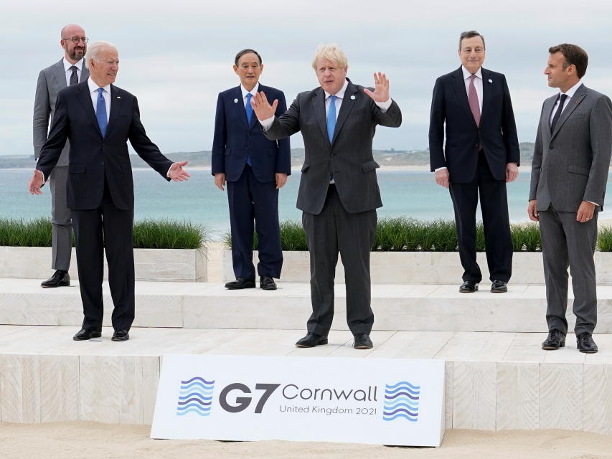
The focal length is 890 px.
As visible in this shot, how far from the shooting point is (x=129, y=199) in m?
5.04

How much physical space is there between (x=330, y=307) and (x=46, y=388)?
1.52 meters

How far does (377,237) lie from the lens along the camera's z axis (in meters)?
6.67

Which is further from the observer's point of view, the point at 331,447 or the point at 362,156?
the point at 362,156

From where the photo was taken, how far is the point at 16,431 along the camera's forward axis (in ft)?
14.5

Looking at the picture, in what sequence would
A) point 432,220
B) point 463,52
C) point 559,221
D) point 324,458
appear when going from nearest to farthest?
1. point 324,458
2. point 559,221
3. point 463,52
4. point 432,220

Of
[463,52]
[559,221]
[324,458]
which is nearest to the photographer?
[324,458]

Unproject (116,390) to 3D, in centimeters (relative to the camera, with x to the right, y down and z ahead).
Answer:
(-94, 80, 444)

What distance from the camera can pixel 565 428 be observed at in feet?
13.3

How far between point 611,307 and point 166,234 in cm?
344

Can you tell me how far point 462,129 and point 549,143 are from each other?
118cm

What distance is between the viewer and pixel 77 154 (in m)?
4.99

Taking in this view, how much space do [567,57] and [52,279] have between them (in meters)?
3.79

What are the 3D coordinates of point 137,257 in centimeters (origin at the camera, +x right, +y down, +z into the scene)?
(-128, 22, 678)

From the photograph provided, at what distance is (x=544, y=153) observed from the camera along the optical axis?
4.55 metres

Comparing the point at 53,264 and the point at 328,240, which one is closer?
the point at 328,240

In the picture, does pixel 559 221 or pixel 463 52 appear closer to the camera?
pixel 559 221

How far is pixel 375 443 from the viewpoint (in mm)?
3928

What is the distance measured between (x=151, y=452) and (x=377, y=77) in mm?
2041

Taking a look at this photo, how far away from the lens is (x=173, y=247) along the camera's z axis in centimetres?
691

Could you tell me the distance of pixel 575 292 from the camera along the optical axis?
450 cm

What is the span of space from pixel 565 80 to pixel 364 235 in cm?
128

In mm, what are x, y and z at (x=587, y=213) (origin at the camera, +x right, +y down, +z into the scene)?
(1383, -79, 4356)
